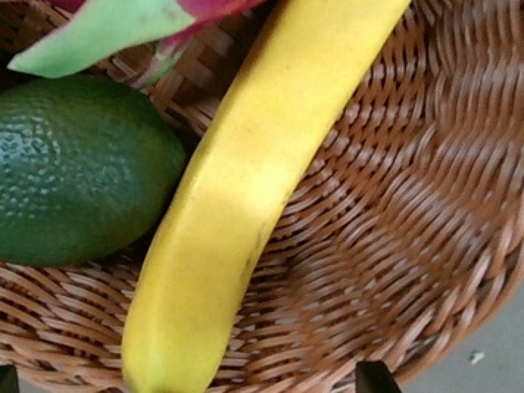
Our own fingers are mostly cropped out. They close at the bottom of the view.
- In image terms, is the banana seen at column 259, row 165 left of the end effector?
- no
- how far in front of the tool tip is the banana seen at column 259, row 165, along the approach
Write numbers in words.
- one inch
